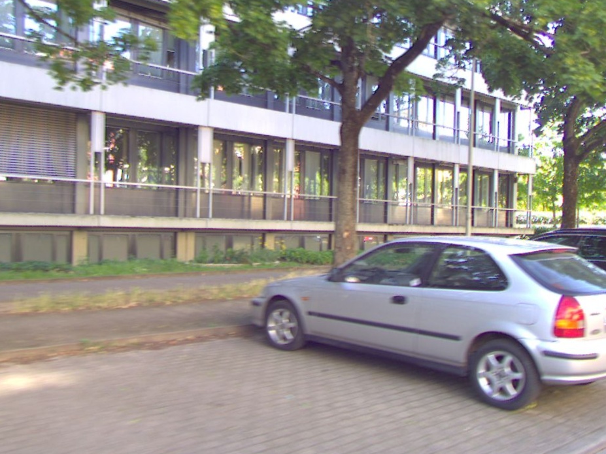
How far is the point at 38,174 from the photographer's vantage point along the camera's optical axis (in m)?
16.9

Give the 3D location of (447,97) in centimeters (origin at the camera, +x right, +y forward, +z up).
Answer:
(709, 3317, 622)

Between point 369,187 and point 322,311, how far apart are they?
881 inches

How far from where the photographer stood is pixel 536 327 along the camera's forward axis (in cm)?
543

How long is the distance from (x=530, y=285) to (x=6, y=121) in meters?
15.8

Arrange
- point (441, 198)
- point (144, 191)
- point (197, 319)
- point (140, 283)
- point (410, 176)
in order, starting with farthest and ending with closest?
1. point (441, 198)
2. point (410, 176)
3. point (144, 191)
4. point (140, 283)
5. point (197, 319)

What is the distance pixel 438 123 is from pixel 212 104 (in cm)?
1501

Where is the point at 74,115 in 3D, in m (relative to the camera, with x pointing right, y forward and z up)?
(-6.81, 18.76, 3.19)

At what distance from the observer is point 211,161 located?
21.1 metres

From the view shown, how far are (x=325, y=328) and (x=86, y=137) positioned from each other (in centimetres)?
1424

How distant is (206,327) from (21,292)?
12.8ft

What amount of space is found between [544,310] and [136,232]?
54.4ft

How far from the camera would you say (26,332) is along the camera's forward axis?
6.81 metres

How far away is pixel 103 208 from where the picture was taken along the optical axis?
1828 cm

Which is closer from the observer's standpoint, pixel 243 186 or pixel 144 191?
pixel 144 191

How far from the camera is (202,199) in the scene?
2232cm

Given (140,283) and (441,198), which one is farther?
(441,198)

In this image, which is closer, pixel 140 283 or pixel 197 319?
pixel 197 319

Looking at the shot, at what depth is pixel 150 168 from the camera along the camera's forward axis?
22.9 metres

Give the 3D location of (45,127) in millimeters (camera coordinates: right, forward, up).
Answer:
(-7437, 18139, 2790)

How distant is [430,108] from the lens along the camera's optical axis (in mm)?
32166

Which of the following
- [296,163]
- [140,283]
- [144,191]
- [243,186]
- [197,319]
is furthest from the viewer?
[296,163]

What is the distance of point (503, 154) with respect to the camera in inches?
1356
